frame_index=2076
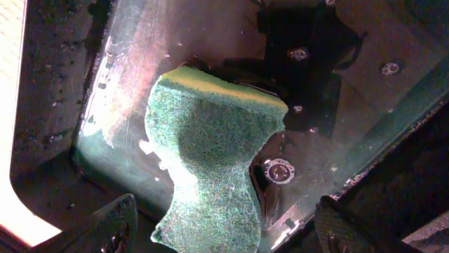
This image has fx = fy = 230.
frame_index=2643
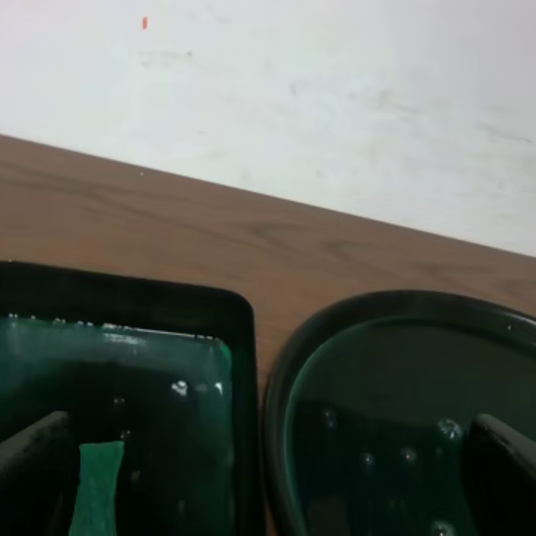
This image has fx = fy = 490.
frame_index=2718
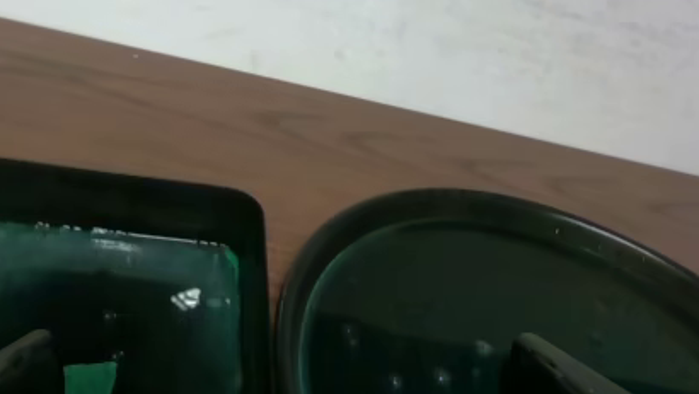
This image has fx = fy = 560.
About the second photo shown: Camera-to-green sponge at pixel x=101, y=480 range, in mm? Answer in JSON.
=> {"estimate_mm": 246}
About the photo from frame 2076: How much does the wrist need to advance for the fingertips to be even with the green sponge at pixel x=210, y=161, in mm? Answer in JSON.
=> {"estimate_mm": 23}
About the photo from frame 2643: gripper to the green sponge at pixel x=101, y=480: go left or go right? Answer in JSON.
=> {"estimate": "left"}
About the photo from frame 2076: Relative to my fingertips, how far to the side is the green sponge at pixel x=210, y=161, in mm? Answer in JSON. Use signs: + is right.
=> {"right_mm": -7}
